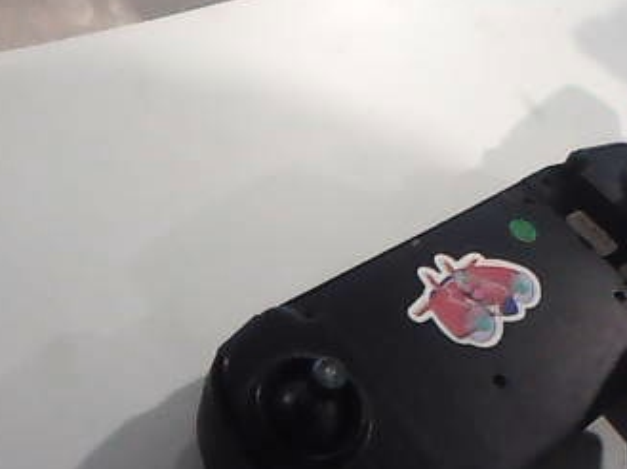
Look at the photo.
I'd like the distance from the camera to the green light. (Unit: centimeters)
32.6
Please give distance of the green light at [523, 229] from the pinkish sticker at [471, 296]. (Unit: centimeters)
4.3
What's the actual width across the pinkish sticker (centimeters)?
3.7
